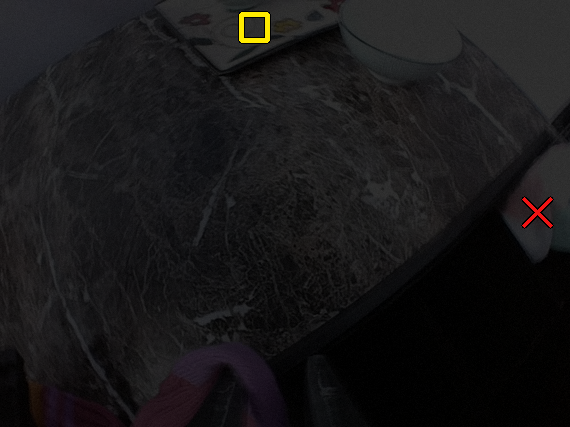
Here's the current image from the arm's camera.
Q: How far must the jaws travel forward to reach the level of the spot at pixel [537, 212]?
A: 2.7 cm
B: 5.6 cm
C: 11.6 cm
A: B
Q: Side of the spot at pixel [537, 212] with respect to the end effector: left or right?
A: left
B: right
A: B
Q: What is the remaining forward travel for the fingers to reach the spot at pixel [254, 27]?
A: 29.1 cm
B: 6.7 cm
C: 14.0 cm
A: A
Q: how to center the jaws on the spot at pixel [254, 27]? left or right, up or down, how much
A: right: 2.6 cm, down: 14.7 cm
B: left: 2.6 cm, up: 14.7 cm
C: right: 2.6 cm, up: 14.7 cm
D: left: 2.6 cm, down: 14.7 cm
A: B
